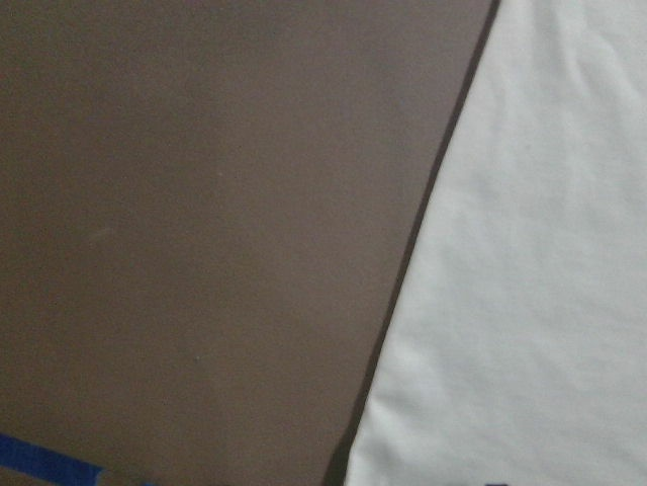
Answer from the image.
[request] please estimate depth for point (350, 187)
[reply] 15.6 centimeters
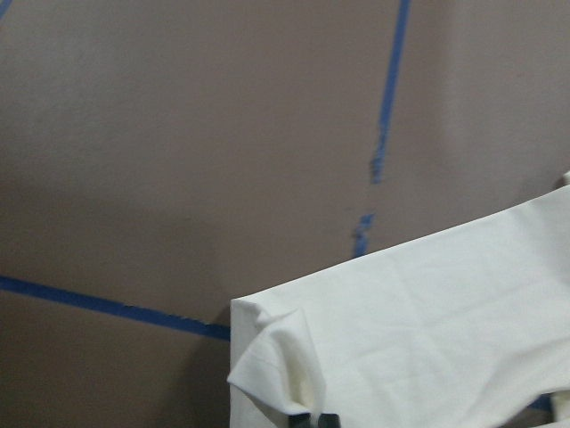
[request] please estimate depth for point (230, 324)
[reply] 30.8 centimeters
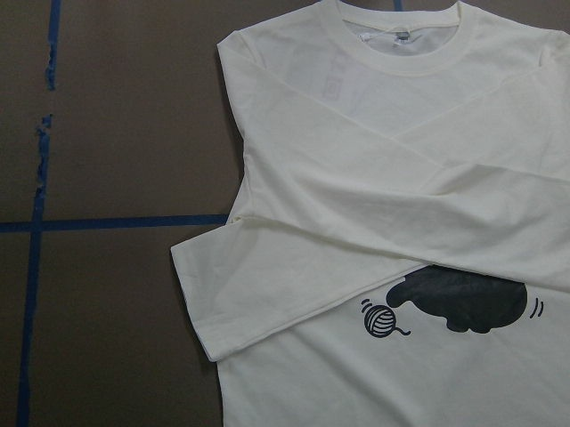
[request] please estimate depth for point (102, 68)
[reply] 43.7 centimeters
